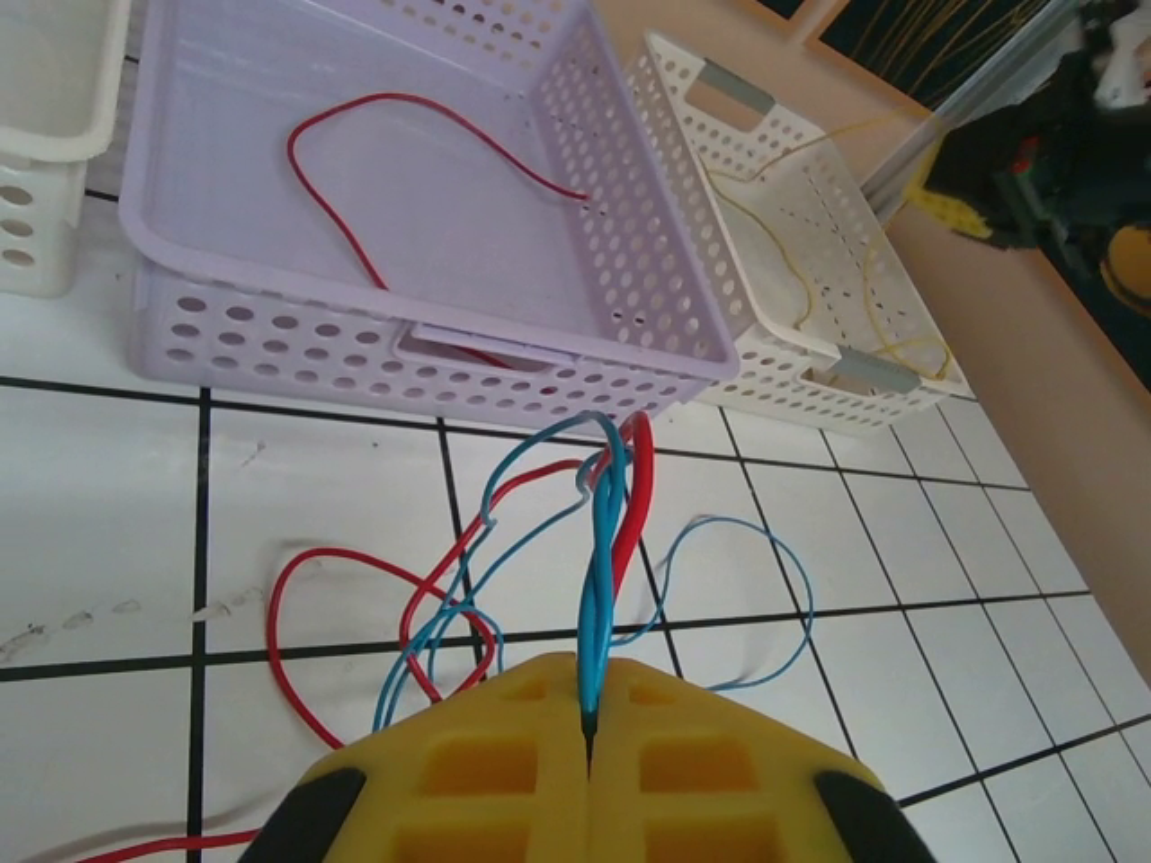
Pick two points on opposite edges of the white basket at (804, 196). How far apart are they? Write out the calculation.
Physical span: about 32.0 cm
Edges: (643, 45), (858, 432)
Span in the image = sqrt((858 - 643)^2 + (432 - 45)^2) = 443 px
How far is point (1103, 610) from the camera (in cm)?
65.0
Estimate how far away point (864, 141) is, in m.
0.80
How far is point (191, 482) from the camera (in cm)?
25.6
